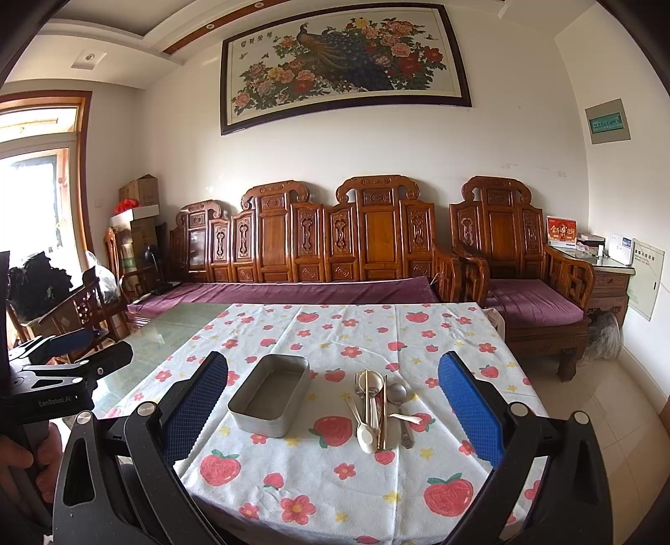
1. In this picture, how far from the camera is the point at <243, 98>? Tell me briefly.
Looks like 1.48 meters.
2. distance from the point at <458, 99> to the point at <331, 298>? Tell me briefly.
roughly 1.52 meters
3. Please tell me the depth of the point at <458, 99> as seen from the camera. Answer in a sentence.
The camera is 1.21 meters from the point at <458, 99>.
